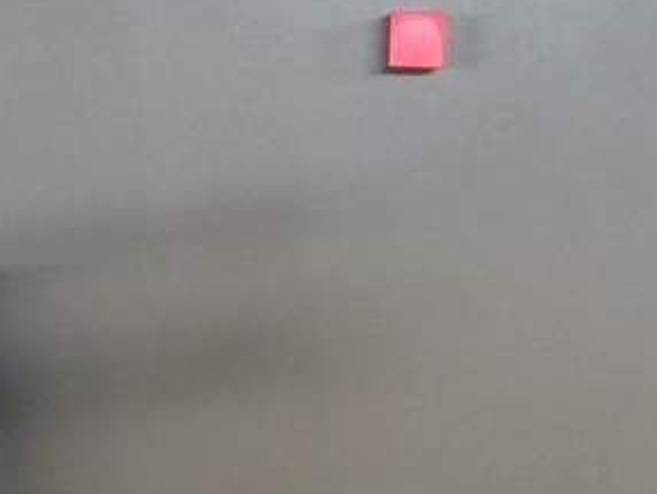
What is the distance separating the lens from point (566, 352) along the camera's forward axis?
2.070 ft

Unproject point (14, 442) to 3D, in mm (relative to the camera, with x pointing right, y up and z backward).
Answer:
(-225, -140, -650)

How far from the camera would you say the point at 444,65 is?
593 mm

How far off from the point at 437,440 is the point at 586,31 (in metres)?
0.305

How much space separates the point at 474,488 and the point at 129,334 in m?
0.272

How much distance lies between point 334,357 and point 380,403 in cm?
4.8

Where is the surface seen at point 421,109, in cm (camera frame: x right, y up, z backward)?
(6.3, 9.4, -59.9)

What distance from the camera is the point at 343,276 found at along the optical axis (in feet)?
2.041

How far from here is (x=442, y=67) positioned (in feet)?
1.945

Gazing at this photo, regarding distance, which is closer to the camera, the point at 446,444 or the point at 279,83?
the point at 279,83

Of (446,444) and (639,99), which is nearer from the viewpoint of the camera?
(639,99)

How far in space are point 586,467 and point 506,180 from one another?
221 mm

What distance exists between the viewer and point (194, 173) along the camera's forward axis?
1.999 ft

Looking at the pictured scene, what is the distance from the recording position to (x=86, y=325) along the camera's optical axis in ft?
2.071

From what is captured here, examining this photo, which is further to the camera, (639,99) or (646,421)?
(646,421)

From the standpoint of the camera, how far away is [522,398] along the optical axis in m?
0.638

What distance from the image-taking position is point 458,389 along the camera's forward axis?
637 millimetres

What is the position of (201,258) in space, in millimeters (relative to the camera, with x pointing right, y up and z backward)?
(-88, -8, -621)

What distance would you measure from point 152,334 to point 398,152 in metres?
0.214

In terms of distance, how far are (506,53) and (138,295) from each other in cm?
30.2

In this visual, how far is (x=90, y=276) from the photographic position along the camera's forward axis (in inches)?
24.57
